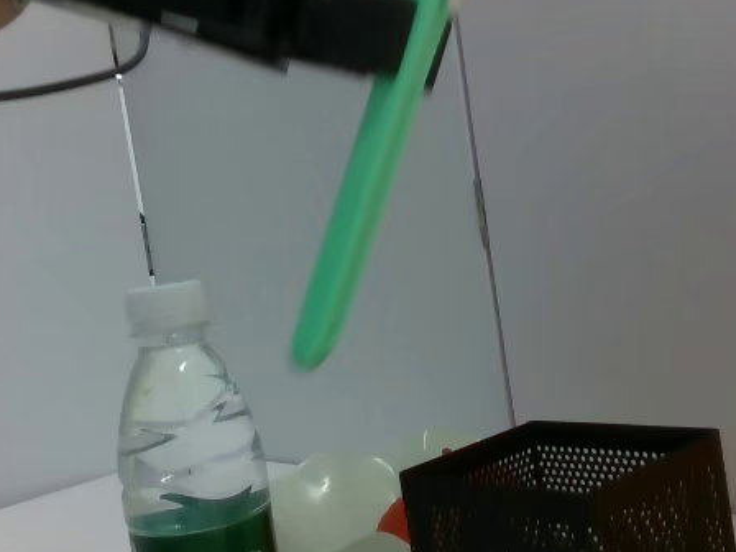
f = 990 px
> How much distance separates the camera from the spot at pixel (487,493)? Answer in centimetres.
28.9
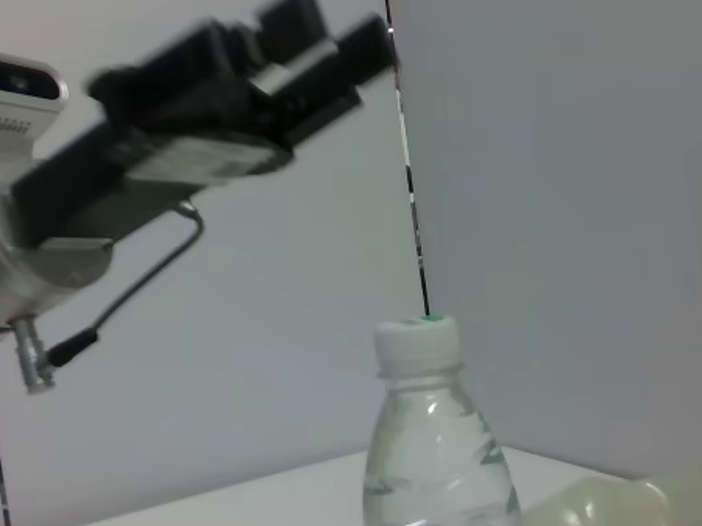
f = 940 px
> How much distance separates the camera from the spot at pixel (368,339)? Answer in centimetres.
90.9
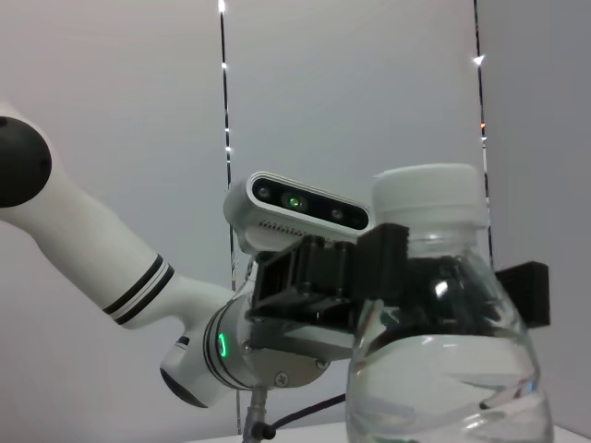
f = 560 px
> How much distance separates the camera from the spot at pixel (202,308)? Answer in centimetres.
43.4
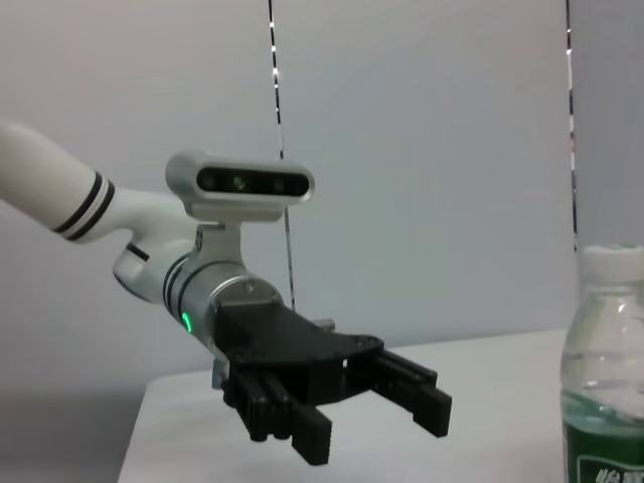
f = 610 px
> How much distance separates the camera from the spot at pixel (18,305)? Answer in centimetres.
75.3
